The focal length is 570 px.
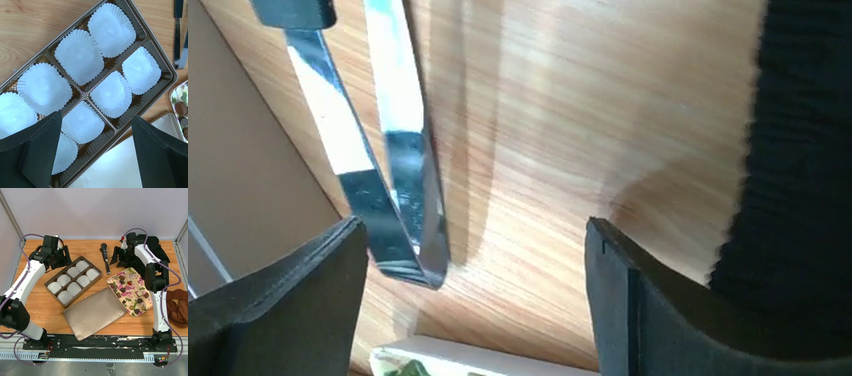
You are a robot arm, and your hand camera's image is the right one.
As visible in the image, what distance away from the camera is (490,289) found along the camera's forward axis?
0.653 ft

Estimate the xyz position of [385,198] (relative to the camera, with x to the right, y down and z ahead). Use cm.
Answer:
(-4.3, 0.3, 17.9)

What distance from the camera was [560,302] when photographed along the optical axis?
0.594 feet

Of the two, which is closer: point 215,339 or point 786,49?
point 215,339

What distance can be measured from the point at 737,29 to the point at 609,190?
5.3cm

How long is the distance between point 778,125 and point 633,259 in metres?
0.036

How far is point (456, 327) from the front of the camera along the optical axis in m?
0.224

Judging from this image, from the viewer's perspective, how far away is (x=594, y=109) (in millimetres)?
138

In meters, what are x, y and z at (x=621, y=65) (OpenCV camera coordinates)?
(0.023, -0.028, 0.127)

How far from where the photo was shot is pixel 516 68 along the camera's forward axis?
0.145 m

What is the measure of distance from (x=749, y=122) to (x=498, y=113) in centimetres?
6.6

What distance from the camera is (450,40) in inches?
6.00

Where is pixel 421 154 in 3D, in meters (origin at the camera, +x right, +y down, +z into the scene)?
(-0.031, -0.011, 0.175)

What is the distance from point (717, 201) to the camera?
0.131m

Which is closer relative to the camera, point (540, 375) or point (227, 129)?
point (540, 375)

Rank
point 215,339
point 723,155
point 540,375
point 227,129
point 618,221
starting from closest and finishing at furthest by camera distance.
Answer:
point 215,339, point 723,155, point 618,221, point 540,375, point 227,129

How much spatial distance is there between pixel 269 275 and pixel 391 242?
3.59 inches

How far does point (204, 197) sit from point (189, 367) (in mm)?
159

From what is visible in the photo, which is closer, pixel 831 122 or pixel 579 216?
pixel 831 122

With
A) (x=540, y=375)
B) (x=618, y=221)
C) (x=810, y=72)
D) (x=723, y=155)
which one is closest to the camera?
(x=810, y=72)

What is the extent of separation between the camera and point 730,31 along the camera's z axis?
0.362 feet

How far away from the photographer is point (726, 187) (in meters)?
0.128

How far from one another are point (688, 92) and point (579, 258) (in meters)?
0.064
